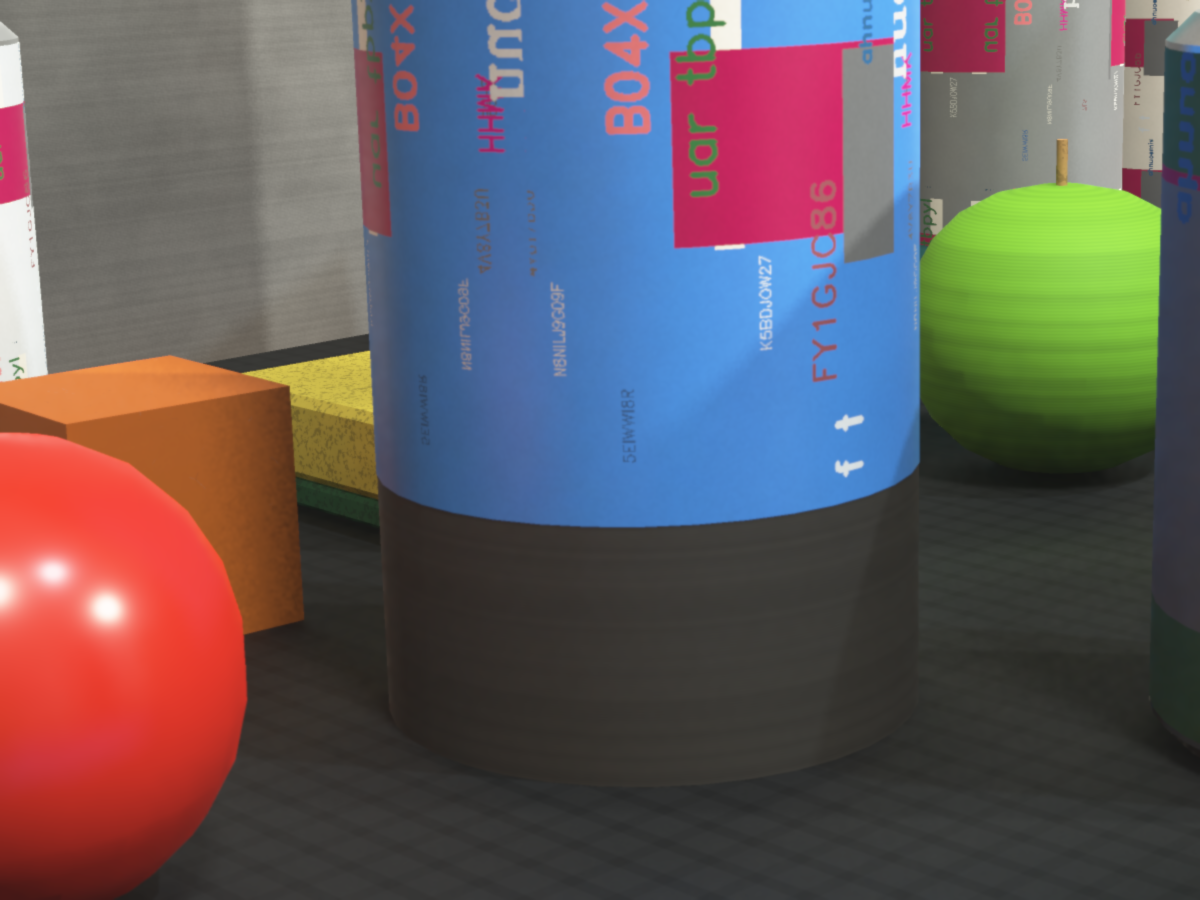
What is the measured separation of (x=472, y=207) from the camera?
0.33 metres

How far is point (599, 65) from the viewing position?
318mm

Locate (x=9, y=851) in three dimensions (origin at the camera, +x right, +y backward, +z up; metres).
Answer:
(-0.070, -0.272, -0.048)

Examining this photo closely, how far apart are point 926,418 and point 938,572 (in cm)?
14.1

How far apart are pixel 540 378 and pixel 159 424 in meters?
0.10

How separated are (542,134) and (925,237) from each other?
296mm

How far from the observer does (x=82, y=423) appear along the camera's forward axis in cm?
39.5

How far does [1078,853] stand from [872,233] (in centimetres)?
9.4

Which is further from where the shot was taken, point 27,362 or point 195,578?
point 27,362

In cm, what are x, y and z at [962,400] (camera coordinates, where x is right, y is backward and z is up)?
(7.9, -50.4, 1.1)

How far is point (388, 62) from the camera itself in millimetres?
337

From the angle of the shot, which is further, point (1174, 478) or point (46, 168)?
point (46, 168)

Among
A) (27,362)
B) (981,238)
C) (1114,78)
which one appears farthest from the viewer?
(1114,78)

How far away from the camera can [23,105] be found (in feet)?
1.54

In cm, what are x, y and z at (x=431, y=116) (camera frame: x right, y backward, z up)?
(-2.4, -33.1, 4.8)

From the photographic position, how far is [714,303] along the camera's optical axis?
326 millimetres

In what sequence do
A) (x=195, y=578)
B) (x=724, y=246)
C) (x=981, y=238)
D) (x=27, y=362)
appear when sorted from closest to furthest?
(x=195, y=578) → (x=724, y=246) → (x=27, y=362) → (x=981, y=238)

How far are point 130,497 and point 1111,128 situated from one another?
1.221 ft

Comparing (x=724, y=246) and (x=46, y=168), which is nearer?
(x=724, y=246)

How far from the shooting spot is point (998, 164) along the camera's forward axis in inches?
23.12

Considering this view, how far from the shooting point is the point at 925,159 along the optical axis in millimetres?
598

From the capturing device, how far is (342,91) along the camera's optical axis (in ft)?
2.77

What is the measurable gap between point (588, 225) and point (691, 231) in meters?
0.01
